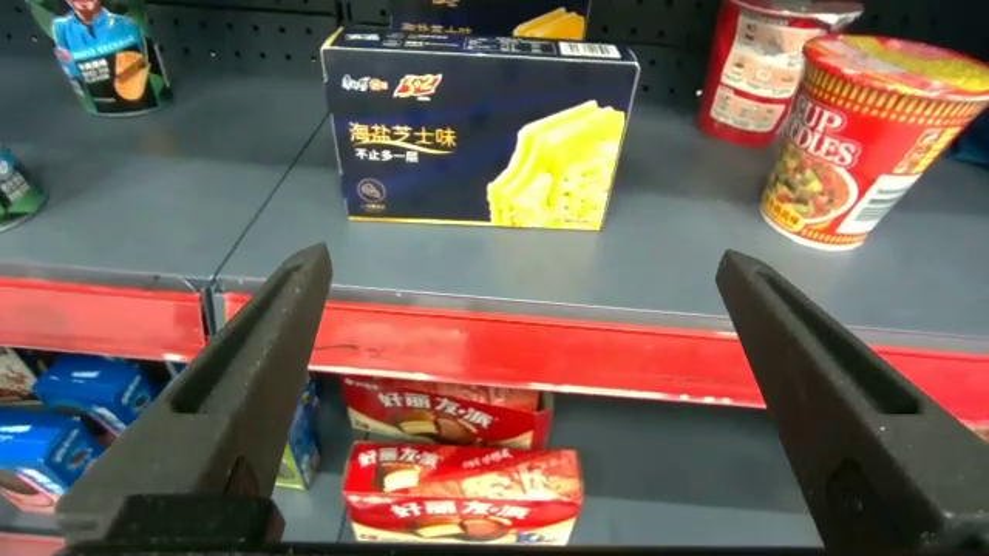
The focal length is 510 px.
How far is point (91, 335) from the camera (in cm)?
27.7
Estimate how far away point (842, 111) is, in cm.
26.3
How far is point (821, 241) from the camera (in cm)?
31.1
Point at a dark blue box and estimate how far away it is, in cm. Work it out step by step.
Location: (479, 136)
Opposite edges: (332, 119), (624, 133)
Span in the image = √((624 - 332)² + (133 - 119)²) = 292 px
Real span ≈ 15.6 cm
Depth = focal length · real span / span in the image = 510 · 15.6 / 292 = 27.2 cm
